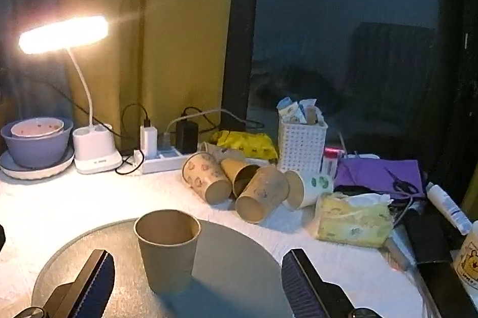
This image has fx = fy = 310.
In pixel coordinates where y counts downward from the top row, which of the desk lamp or the plain tan cup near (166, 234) has the smaller y value? -> the desk lamp
With two side-by-side cameras at this spot, which would have the bigger pixel offset between views: the plain tan cup or the desk lamp? -> the plain tan cup
If they were matching objects, which would take up fewer pixels in this wrist-camera shot, the desk lamp or the plain tan cup? -> the desk lamp
Which way must the camera pan, right or left, for the desk lamp to arrive at the middle of the frame? -> left
